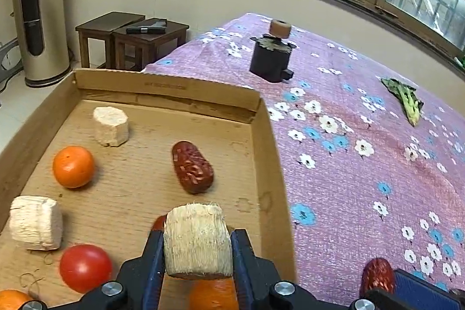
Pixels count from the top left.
Measured from the camera, the farther of the cardboard tray and the tomato located at column 85, row 264 is the cardboard tray.
To fit around the small date located at column 194, row 171, the fingers should spread 1.0 inches.
The depth at the green vegetable is 17.4 inches.
The object referred to as the small date located at column 194, row 171 is roughly 1.7 inches long.
